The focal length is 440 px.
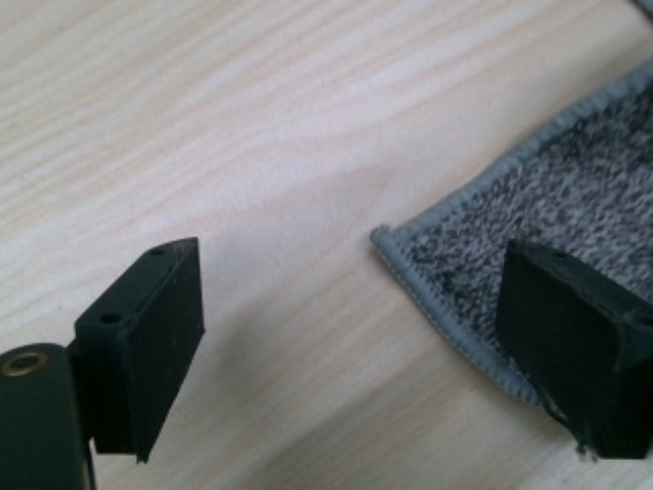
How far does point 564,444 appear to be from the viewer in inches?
4.25

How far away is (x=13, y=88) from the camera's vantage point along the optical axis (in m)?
0.142

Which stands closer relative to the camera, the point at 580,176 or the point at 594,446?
the point at 594,446

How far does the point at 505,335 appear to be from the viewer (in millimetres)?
93

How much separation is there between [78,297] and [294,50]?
0.332 ft

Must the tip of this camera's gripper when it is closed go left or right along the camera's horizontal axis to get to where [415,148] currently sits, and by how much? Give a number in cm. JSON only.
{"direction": "right", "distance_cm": 2.1}

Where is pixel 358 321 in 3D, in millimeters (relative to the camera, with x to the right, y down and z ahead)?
(8, 20, 118)

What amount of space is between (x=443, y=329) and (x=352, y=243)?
33mm

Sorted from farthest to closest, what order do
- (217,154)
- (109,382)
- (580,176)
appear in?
(217,154), (580,176), (109,382)

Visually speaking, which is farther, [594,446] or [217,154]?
[217,154]

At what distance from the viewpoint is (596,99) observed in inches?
5.17

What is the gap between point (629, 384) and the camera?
0.218ft

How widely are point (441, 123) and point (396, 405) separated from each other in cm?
8.3

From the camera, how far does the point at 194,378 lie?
113 mm

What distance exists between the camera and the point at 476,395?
112 millimetres

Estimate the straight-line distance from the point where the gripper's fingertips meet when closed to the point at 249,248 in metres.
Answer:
0.030

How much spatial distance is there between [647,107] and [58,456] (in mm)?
162

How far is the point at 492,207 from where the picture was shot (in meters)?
0.110

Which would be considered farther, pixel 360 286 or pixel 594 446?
pixel 360 286

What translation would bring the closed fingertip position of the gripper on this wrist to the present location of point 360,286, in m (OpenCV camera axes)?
(0.003, 0.004, 0.007)

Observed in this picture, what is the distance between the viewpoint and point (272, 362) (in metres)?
0.114

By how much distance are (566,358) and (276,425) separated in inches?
2.67

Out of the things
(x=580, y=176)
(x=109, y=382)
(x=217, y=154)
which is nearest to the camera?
(x=109, y=382)

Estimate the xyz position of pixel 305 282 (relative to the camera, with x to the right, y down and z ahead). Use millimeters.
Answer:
(-6, 10, 121)

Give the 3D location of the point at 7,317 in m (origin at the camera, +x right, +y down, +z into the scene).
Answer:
(-0.088, 0.020, 0.118)

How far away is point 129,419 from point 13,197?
3.88 inches

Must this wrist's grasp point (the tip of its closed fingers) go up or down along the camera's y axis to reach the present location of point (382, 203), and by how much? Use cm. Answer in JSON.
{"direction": "up", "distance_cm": 2.0}
